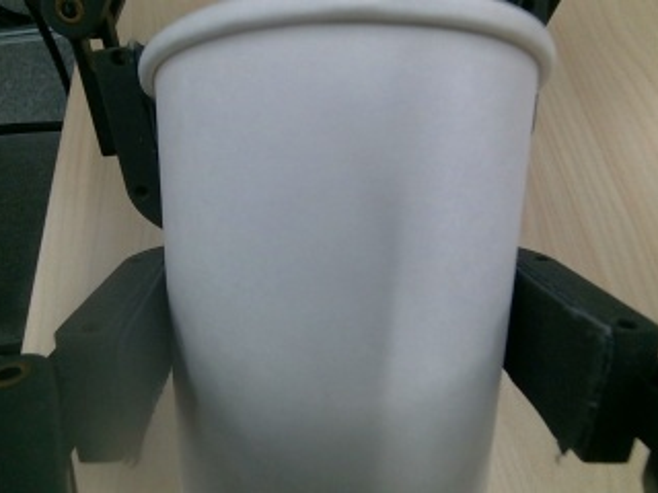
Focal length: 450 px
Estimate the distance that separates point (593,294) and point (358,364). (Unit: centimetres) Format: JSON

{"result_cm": 4.4}

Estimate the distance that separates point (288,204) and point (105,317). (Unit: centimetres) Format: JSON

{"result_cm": 3.4}

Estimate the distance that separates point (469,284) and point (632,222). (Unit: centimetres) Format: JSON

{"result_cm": 23.2}

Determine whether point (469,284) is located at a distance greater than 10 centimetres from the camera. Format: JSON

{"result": false}

